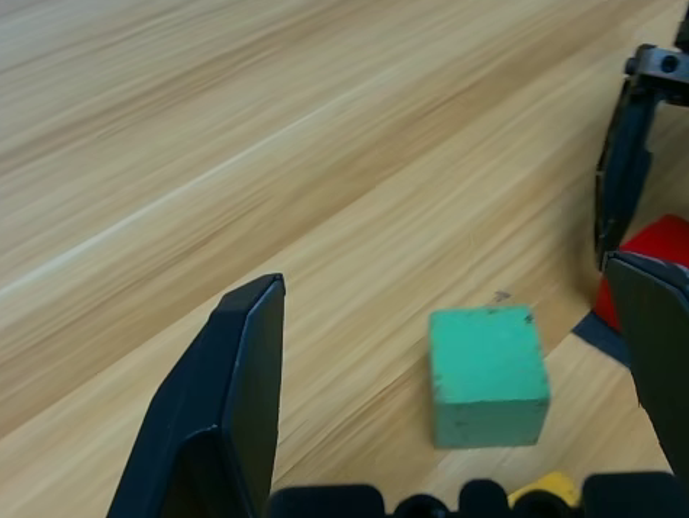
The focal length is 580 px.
Operator: In this image, is the point at <525, 440> over 50 cm away from the camera? (yes/no)
Robot: no
Operator: please estimate depth for the point at <366, 183>
Robot: 33.0 cm
Operator: does the green block seen at <488, 375> sit closer to the lens than the point at <15, 372> does
(yes/no)
Robot: yes
Operator: Camera distance of the point at <438, 337>?
Robot: 21.5 cm
Operator: Between the point at <460, 462> and the point at <96, 253>, which is nearer the lens?
Robot: the point at <460, 462>
Operator: what depth is the point at <73, 422> at
Robot: 24.4 cm
Operator: Report the point-to-point distance between the point at <460, 462> and the green block seen at <488, 375>.
Robot: 4.1 cm
